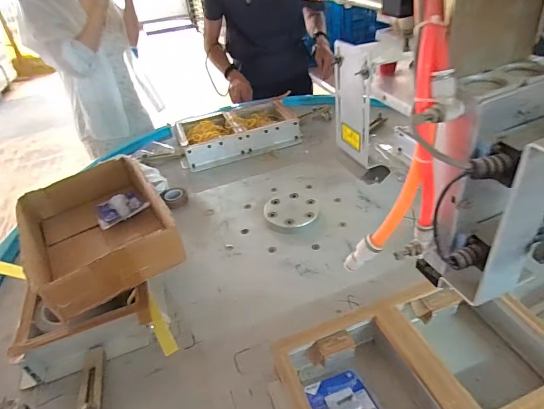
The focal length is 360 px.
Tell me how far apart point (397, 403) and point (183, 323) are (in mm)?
339

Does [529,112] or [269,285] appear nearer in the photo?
[529,112]

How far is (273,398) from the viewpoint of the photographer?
0.484 meters

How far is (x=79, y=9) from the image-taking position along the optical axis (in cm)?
137.3

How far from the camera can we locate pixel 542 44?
11.95 inches

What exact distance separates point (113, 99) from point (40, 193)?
899mm

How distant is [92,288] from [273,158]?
1.961 ft

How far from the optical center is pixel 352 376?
0.491m

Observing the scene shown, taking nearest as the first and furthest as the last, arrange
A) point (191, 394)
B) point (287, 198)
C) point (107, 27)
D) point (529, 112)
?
1. point (529, 112)
2. point (191, 394)
3. point (287, 198)
4. point (107, 27)

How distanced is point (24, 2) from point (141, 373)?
1.393 metres

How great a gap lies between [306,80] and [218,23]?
0.477m

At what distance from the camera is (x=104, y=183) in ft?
2.772

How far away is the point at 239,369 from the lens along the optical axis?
0.531m

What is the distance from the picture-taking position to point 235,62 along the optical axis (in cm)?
163.2

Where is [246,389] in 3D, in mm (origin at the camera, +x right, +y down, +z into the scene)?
(-36, 258, 506)

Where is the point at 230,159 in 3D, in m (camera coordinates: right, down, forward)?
(-0.119, -0.128, 1.037)

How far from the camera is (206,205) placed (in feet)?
2.815

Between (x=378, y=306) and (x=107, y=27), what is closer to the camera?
(x=378, y=306)

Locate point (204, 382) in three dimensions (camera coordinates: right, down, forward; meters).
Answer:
(-0.098, 0.256, 0.522)

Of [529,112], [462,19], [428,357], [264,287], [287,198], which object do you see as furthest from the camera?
[287,198]

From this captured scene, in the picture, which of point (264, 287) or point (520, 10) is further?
point (264, 287)

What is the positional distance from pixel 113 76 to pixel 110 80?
2.2 cm

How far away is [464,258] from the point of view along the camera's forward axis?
275 millimetres
